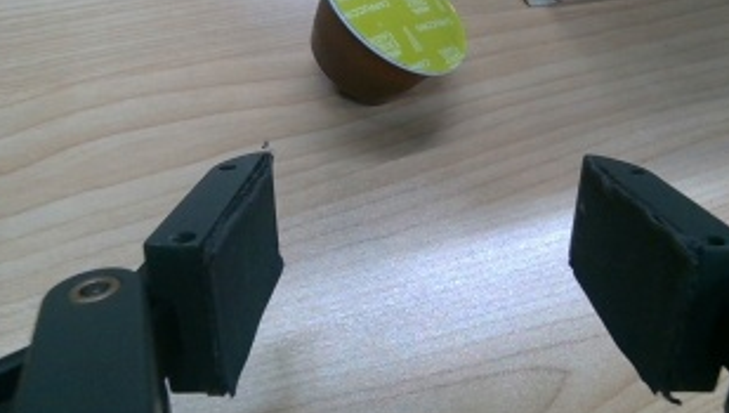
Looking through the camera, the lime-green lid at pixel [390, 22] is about 15.3 cm away.
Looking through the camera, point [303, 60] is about 19.4 cm away.
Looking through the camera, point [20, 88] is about 17.8 cm away.
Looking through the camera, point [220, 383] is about 7.9 cm away.
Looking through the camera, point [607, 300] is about 9.2 cm away.
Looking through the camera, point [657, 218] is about 7.8 cm away.
